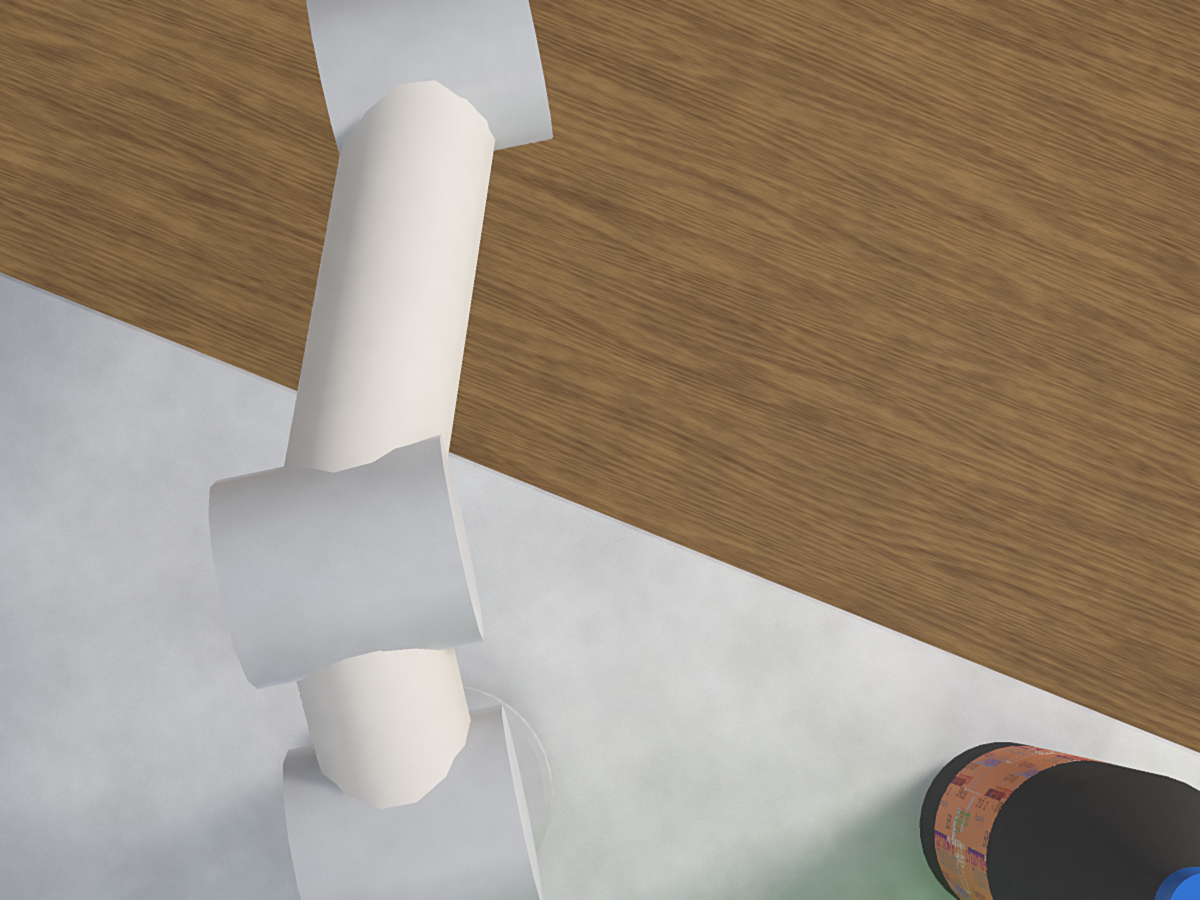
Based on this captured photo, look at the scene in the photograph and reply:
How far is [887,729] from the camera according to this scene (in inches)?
37.91

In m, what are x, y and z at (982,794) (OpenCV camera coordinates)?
(0.174, 0.157, 0.849)

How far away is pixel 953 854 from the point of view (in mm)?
873

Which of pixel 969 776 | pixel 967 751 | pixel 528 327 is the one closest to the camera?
pixel 969 776

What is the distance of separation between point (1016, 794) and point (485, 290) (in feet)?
3.890

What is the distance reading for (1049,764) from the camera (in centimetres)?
81.5

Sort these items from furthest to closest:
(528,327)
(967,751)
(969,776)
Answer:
(528,327)
(967,751)
(969,776)

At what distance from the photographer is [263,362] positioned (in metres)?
1.894

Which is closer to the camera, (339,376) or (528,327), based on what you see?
(339,376)

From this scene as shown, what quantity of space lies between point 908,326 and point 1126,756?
3.236ft

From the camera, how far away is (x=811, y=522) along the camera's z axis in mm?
1885

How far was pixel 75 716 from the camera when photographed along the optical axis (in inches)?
37.70

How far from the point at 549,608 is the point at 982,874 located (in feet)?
0.877

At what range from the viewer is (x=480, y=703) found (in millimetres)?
927

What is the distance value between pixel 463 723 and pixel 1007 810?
236 millimetres

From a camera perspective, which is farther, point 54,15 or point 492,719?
point 54,15

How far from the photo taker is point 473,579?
0.760 metres

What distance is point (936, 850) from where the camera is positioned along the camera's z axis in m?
0.916

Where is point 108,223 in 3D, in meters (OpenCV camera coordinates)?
(-0.502, -0.231, 1.906)

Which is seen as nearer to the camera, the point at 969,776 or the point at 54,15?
the point at 969,776

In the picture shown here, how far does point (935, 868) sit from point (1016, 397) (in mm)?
1033

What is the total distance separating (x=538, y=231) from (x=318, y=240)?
225mm

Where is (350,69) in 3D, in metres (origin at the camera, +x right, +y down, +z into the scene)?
(-0.103, -0.157, 0.769)
